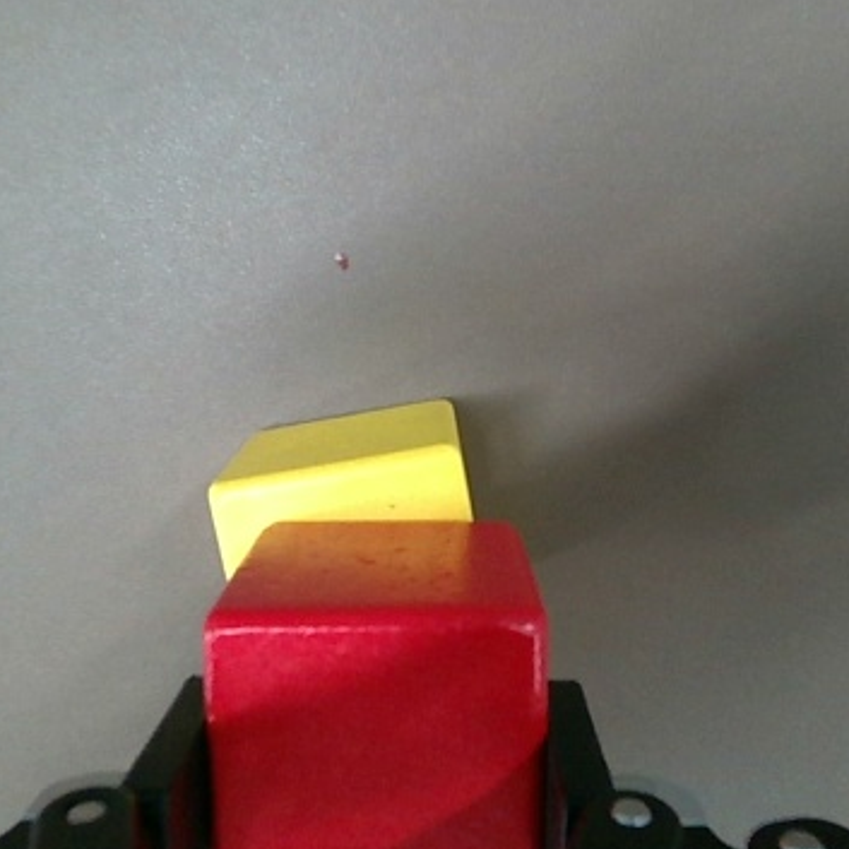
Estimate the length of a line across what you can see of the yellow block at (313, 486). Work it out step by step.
True size: about 5.1 cm
Endpoints: (213, 510), (461, 453)
Size in the image = sqrt((461 - 213)^2 + (510 - 453)^2) = 254 px
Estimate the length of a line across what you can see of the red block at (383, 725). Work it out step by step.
True size: about 4.8 cm
Endpoints: (210, 725), (544, 725)
Size in the image = 544 - 210 = 334 px
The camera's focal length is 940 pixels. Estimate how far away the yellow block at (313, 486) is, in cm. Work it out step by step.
Depth = focal length * true size / size in the image = 940 * 5.1 / 254 = 18.9 cm
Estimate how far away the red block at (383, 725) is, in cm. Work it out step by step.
Depth = focal length * true size / size in the image = 940 * 4.8 / 334 = 13.5 cm
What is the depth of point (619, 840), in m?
0.108
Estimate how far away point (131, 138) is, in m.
0.210
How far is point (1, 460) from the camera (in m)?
0.223
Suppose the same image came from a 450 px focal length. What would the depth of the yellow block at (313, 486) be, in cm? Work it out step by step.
Depth = focal length * true size / size in the image = 450 * 5.1 / 254 = 9.0 cm
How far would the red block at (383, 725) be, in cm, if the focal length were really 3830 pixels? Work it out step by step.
Depth = focal length * true size / size in the image = 3830 * 4.8 / 334 = 55.0 cm
